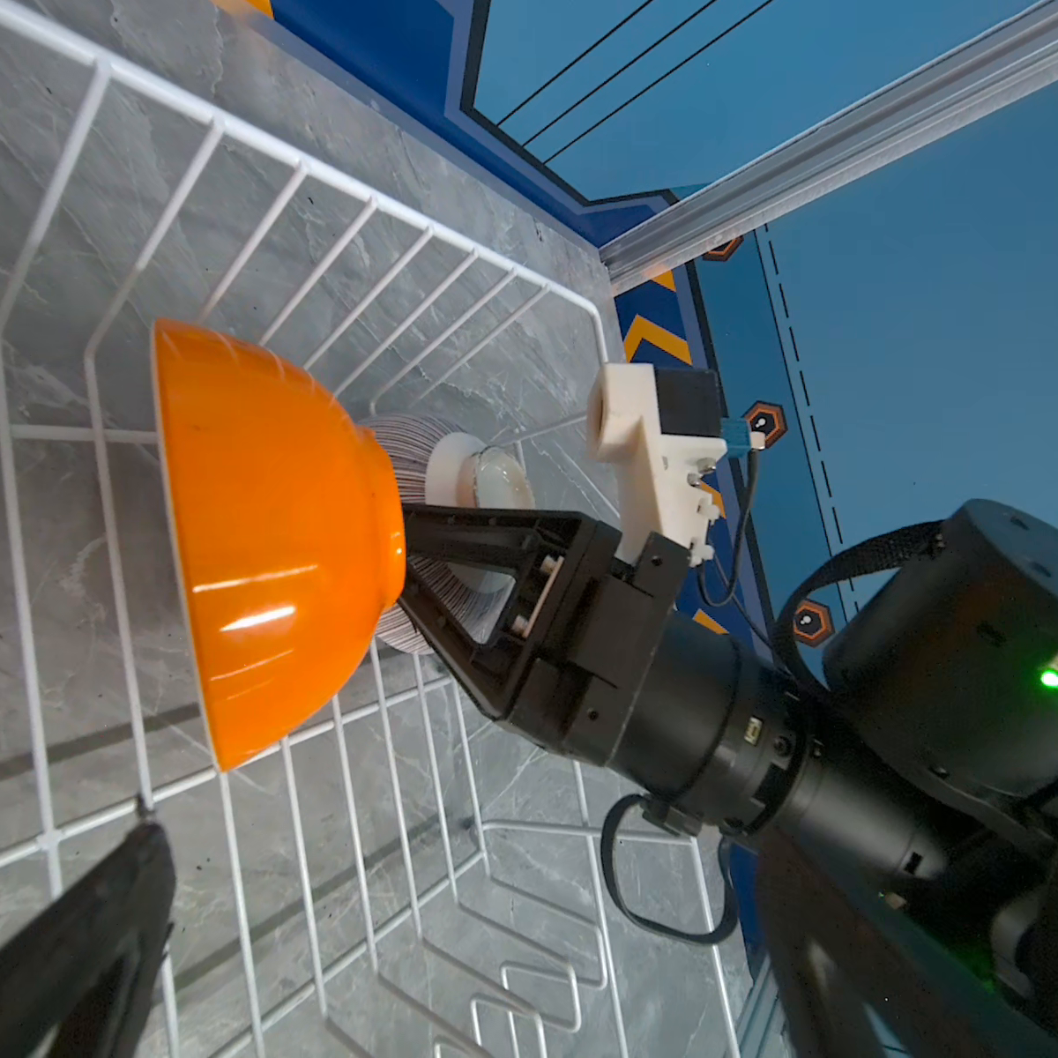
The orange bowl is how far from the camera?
13.8cm
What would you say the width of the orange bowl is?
5.9cm
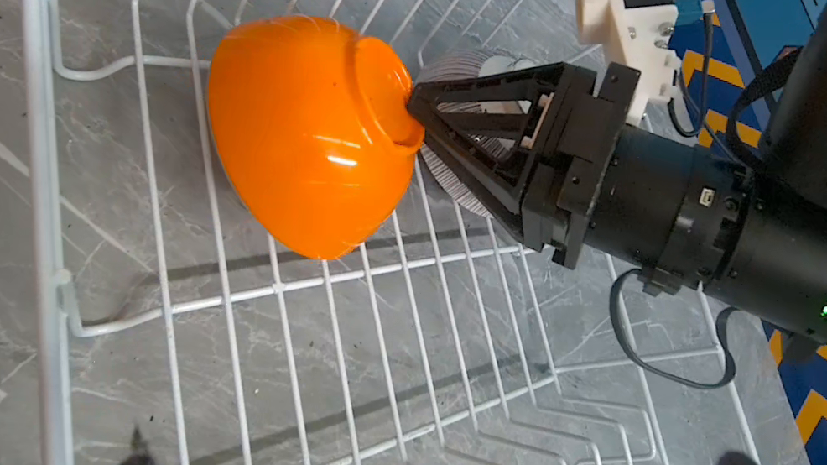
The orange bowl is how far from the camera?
24.1cm
